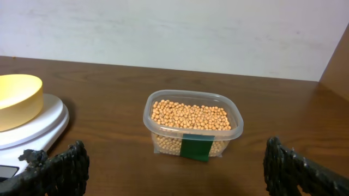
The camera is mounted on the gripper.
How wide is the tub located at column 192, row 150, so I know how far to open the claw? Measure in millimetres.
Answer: 150
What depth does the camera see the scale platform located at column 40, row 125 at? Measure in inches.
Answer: 10.9
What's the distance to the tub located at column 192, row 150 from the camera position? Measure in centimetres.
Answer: 27.9
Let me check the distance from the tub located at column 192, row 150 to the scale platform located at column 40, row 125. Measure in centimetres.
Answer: 24.2
